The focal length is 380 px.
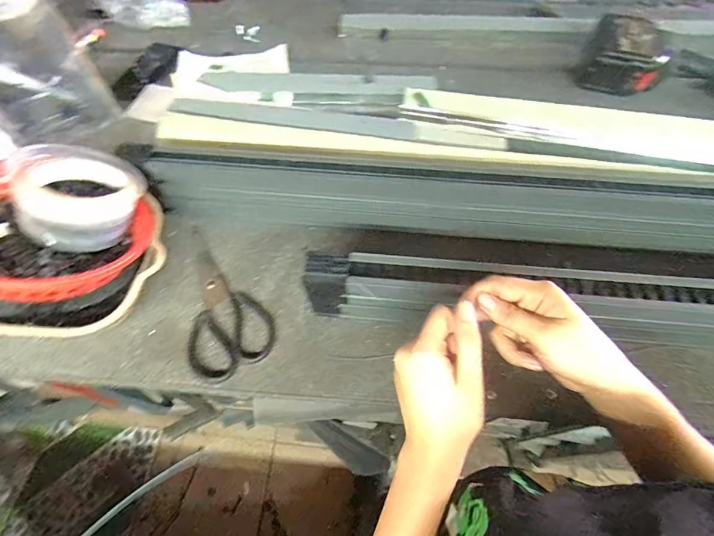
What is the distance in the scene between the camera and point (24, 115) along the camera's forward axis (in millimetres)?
552

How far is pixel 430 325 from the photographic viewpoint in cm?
30.8

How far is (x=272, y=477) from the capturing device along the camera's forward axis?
138.4 centimetres

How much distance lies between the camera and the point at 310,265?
1.286 ft

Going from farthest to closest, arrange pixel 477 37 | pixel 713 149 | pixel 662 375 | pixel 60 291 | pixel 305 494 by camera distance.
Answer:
pixel 305 494
pixel 477 37
pixel 713 149
pixel 662 375
pixel 60 291

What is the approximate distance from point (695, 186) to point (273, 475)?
4.735 ft

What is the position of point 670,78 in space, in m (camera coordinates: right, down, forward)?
(0.559, -0.339, 0.684)

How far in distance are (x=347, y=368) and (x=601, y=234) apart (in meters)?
0.364

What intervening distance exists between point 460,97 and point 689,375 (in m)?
0.488

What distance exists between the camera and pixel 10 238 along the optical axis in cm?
39.1

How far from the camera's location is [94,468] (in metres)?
1.444

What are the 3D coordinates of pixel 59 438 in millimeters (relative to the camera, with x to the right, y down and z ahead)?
(-1164, 666, 1498)

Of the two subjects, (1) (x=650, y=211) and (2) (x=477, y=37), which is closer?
(1) (x=650, y=211)

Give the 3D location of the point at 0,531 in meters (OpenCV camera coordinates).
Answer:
(-1.220, 0.902, 1.311)

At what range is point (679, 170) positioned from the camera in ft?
1.756

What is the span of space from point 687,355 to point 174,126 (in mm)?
743

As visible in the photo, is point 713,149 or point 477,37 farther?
point 477,37

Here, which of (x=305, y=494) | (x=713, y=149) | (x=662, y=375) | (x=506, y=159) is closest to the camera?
(x=662, y=375)

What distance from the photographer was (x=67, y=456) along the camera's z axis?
144.5 centimetres

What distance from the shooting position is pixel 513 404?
1.361ft

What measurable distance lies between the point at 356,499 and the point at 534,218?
46.65 inches

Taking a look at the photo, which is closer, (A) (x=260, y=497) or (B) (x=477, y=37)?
(B) (x=477, y=37)

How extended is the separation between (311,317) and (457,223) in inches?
8.88
